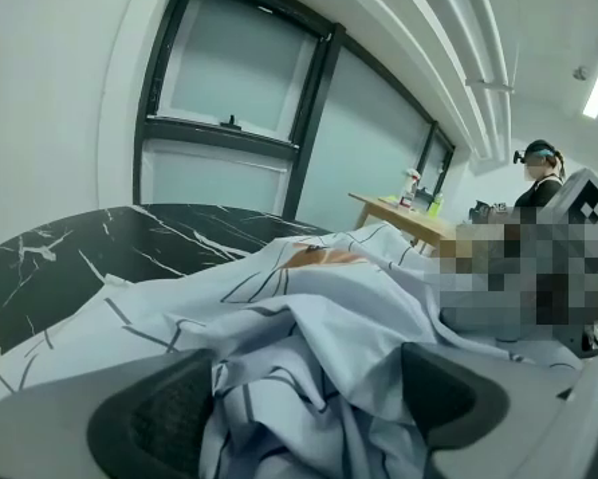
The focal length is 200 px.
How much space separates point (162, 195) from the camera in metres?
0.956

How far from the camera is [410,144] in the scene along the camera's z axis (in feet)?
6.174

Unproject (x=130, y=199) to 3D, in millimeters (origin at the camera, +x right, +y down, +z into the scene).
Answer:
(-781, -191, 791)

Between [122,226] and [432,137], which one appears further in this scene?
[432,137]

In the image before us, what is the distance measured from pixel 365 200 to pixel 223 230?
960mm

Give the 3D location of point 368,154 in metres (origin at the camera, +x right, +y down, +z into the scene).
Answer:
(0.584, -0.731, 1.611)

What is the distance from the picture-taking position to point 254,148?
3.523ft

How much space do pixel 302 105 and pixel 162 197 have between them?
37.63 inches

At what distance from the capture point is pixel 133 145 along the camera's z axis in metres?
0.701

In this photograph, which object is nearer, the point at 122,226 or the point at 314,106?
the point at 122,226

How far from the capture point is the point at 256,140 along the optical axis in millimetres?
1060

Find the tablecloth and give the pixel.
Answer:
(315, 443)

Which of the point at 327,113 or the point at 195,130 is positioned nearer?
the point at 195,130

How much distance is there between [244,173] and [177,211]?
81.3 cm

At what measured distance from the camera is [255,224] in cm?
44.7

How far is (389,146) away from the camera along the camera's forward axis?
171.6 cm

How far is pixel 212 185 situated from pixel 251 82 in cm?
60.8

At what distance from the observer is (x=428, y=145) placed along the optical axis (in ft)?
6.496
